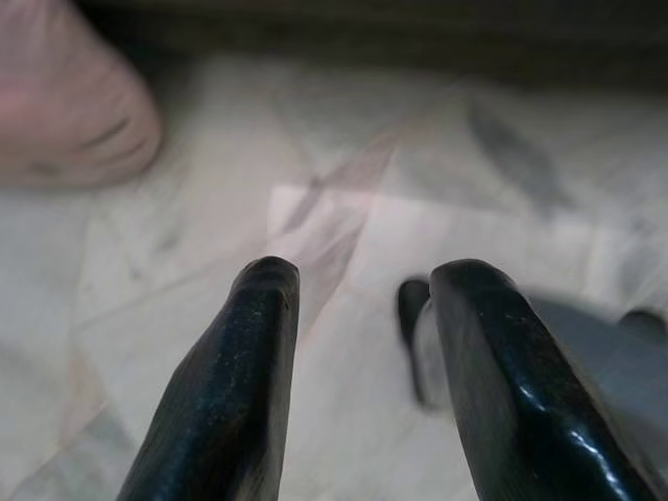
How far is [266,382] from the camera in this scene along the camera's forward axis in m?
0.059

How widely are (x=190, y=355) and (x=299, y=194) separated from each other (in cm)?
60.5

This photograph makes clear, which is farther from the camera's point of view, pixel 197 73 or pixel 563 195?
pixel 197 73

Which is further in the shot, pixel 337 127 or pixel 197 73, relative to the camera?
pixel 197 73

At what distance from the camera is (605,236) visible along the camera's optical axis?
24.63 inches

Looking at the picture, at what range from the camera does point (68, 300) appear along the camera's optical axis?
671 millimetres

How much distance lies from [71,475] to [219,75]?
0.718 m

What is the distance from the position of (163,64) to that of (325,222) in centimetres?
48.8

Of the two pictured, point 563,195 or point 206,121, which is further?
point 206,121

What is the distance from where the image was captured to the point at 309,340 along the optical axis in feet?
2.042

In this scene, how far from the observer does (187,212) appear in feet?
2.206

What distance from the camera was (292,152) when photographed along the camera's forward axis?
692 millimetres

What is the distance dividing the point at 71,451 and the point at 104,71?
552 millimetres

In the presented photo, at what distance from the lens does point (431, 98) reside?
27.87 inches

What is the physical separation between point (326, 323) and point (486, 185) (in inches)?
12.79

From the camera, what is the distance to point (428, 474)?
1.914ft

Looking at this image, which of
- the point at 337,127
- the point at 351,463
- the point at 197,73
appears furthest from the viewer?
the point at 197,73

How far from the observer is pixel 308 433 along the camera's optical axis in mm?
604

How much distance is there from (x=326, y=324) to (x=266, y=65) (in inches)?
19.81

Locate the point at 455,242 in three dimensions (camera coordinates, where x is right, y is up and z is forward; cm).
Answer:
(17.9, 1.0, 63.4)

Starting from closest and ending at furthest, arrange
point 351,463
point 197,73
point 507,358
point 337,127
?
1. point 507,358
2. point 351,463
3. point 337,127
4. point 197,73

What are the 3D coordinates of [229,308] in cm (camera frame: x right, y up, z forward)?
(-1.9, -1.0, 7.2)

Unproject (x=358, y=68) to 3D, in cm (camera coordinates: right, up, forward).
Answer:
(3.8, 32.3, 74.7)
